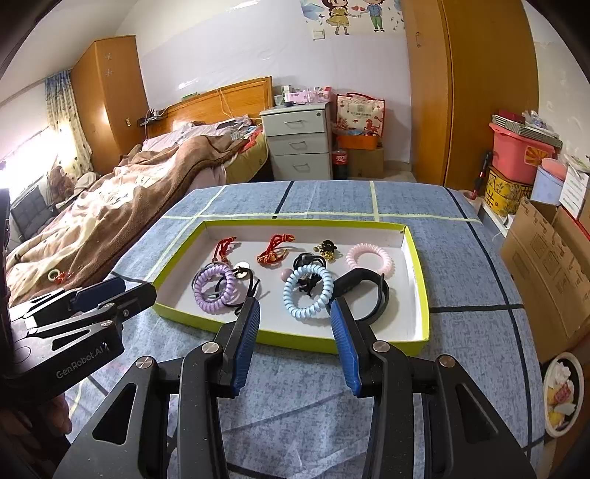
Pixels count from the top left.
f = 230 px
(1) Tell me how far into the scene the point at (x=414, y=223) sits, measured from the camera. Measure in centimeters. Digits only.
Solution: 29.2
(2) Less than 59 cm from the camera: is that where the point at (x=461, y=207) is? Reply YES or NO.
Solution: YES
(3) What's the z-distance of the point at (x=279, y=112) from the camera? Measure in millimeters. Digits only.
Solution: 1159
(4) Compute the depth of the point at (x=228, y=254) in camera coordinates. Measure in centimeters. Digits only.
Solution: 29.3
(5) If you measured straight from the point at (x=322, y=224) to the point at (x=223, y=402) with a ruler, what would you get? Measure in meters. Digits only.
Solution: 0.218
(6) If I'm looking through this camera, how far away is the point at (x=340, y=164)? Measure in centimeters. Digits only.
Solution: 144.7
